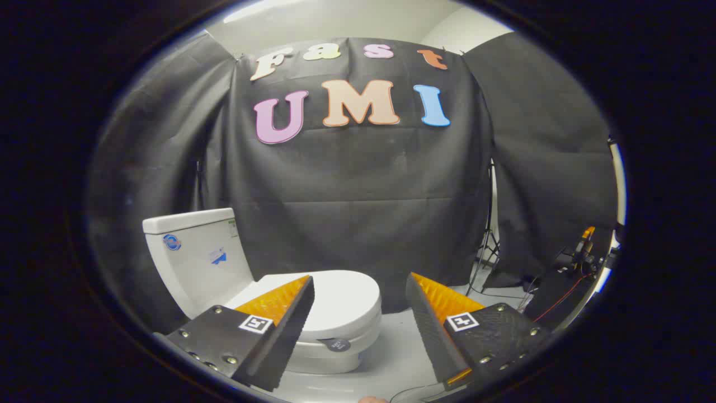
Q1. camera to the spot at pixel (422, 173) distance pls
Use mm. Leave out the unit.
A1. 808

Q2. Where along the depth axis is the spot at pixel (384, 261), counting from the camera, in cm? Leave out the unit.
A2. 83.0

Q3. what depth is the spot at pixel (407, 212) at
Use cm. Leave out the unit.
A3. 81.5

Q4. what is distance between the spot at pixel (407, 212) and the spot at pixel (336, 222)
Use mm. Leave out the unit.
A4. 327

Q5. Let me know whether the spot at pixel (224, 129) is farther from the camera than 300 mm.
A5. yes

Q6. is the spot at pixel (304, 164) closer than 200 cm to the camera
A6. yes

